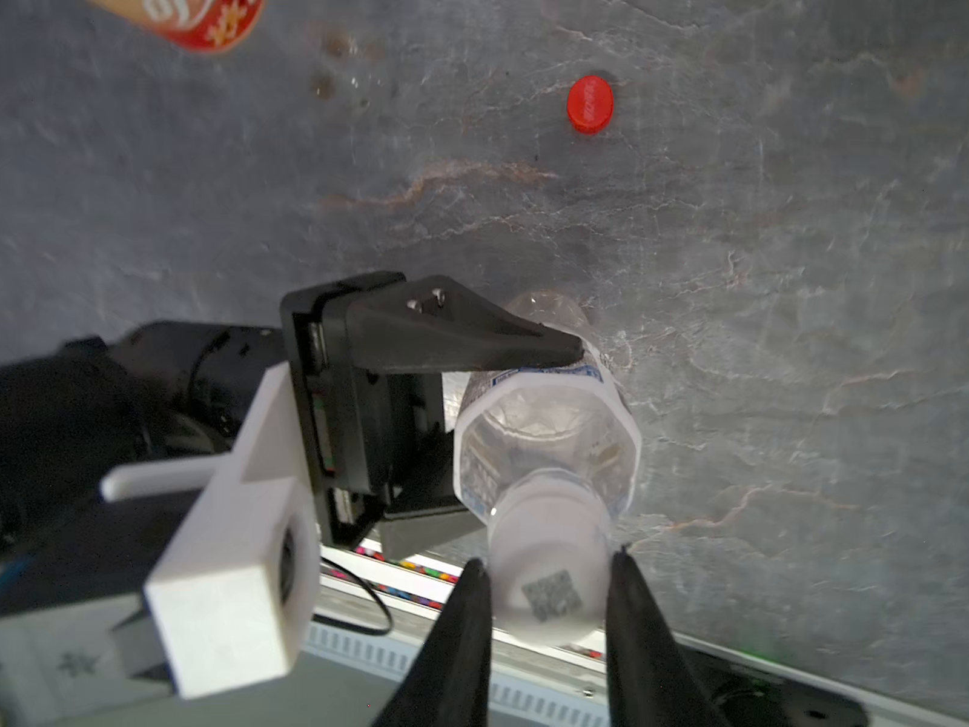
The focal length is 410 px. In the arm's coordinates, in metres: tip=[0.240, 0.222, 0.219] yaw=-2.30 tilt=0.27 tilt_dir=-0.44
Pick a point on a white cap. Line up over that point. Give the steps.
White cap: at (550, 585)
Going straight down, the gripper lands at: (546, 586)
Gap right in the picture ≈ 0.001 m
Gap up in the picture ≈ 0.006 m
Picture right, in the arm's axes = (cos(yaw), sin(yaw)) = (cos(-2.30), sin(-2.30)) = (-0.666, -0.746)
Picture up, in the arm's axes = (-sin(yaw), cos(yaw)) = (0.746, -0.666)
Move = gap right × picture right + gap up × picture up = 0.001 × (-0.666, -0.746) + 0.006 × (0.746, -0.666) = (0.004, -0.005) m
New position = tip + move = (0.240, 0.222) + (0.004, -0.005) = (0.244, 0.217) m
Distance to move = √(0.004² + (-0.005)²) = 0.006 m
Lined up already (within 0.02 m)? 0.006 < 0.02, so yes
